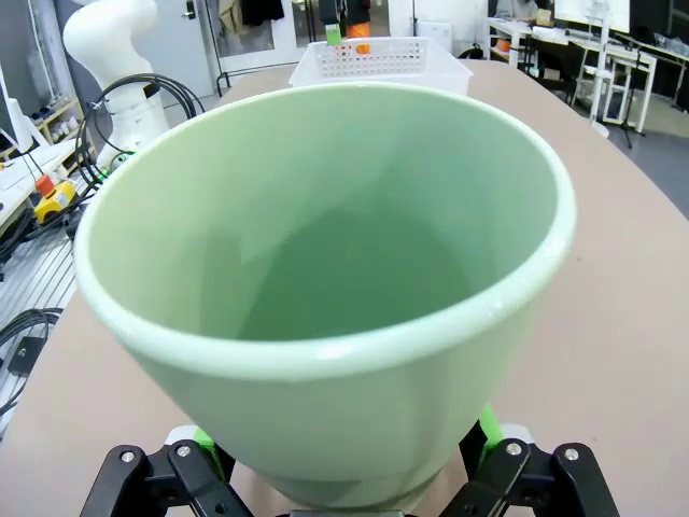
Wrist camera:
Query: Say the depth of the surface at (71, 219). I need it in m. Round it.
Result: 0.6
Query: What's the 3D distance the surface at (71, 219) to the surface at (593, 113) in m? Round it.
Result: 3.1
Query: Which has more distance from the camera: the surface at (55, 119) or the surface at (173, 86)?
Result: surface at (55, 119)
